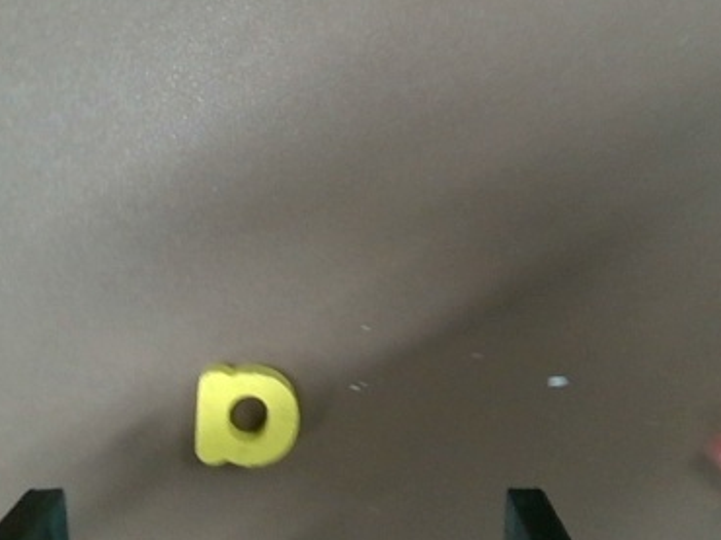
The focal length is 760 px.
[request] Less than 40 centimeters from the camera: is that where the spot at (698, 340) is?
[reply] Yes
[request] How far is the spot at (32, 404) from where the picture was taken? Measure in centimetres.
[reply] 19.0
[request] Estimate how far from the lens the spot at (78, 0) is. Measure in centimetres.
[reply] 17.4
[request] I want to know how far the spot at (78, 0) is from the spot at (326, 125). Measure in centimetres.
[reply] 6.6
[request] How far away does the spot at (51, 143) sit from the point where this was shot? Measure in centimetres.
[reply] 18.0
